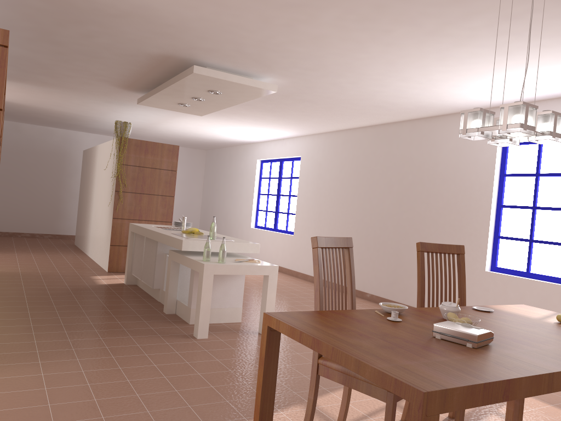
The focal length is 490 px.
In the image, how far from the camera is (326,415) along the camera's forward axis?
112 inches

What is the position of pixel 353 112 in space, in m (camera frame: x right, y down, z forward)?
(0.95, -1.26, 6.28)

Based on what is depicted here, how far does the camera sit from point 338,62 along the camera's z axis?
424 centimetres

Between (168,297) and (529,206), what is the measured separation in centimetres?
381

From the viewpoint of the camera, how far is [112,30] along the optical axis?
13.1ft

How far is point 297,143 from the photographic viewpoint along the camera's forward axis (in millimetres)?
8834

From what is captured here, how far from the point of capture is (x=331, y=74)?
465 centimetres

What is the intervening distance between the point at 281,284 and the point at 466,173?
3273 millimetres

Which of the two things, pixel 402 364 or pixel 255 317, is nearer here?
pixel 402 364

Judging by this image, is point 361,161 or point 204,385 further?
point 361,161

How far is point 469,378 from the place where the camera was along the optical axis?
4.68 ft

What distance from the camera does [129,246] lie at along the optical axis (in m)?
6.34

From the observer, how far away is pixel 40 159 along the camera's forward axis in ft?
35.6

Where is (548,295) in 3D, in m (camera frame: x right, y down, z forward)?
(2.57, 0.82, 4.66)

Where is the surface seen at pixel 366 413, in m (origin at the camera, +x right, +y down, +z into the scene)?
(0.52, 1.22, 2.93)

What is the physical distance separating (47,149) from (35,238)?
79.1 inches

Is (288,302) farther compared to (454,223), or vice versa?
(288,302)

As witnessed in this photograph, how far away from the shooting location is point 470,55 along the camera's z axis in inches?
148

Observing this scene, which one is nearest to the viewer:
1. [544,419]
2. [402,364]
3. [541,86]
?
[402,364]

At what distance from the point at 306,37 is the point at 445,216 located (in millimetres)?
3071

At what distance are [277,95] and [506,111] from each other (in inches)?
155

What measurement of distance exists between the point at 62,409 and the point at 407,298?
180 inches

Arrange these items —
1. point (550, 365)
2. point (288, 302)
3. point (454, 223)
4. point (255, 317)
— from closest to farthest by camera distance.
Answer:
point (550, 365) < point (255, 317) < point (454, 223) < point (288, 302)
